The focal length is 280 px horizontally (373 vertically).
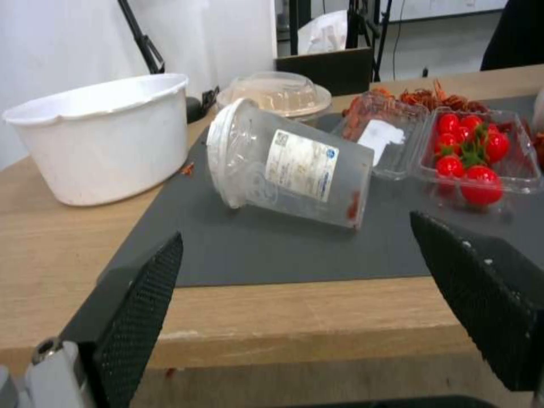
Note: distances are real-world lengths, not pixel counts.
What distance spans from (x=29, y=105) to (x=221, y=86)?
431 millimetres

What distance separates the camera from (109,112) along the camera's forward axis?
30.4 centimetres

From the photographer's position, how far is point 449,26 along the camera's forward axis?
2576 mm

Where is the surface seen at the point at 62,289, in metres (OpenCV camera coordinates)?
(-0.184, 0.056, 0.246)

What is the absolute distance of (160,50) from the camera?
0.746 meters

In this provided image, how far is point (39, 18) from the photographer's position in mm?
719

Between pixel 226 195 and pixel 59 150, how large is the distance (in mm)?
203

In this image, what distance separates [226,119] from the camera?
0.867 ft

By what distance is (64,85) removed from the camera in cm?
77.5

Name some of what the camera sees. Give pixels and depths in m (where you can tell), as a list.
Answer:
- white bowl (99, 135): 0.313 m
- clear plastic cup (288, 164)

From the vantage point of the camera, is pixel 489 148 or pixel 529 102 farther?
pixel 529 102

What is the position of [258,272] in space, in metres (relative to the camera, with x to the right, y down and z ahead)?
(-0.010, 0.041, 0.235)

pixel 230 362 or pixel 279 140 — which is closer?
pixel 230 362

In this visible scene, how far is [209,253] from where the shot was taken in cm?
26.0

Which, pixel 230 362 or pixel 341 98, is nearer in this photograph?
pixel 230 362

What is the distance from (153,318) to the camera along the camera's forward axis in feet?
0.309

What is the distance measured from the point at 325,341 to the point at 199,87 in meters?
0.701
